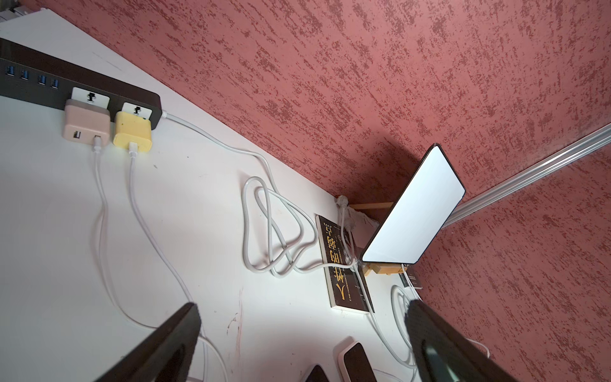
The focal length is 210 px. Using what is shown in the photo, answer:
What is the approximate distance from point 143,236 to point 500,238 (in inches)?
38.35

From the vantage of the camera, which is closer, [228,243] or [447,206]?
[228,243]

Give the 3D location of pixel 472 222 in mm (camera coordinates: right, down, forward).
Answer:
(625, 112, 792)

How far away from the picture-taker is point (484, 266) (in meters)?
0.718

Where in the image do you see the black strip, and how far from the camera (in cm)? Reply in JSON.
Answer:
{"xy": [79, 82], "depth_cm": 26.0}

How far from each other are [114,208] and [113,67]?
26.2 cm

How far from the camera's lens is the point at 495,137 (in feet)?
1.971

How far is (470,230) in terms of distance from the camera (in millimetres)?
786

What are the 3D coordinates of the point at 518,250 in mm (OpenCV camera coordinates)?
(676, 178, 672)

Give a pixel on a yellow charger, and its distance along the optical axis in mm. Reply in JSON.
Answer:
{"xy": [133, 132], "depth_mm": 299}

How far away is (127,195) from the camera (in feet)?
0.898

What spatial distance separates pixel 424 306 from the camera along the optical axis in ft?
0.282

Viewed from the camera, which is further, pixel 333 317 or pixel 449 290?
pixel 449 290

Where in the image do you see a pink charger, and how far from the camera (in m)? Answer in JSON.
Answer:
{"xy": [86, 126], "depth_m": 0.260}

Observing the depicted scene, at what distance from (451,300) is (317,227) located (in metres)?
0.590

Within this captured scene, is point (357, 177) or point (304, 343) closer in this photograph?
point (304, 343)

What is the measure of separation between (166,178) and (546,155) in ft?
3.424

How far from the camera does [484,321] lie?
0.667 metres

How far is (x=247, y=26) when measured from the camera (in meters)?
0.380

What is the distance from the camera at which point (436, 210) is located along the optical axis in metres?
0.632
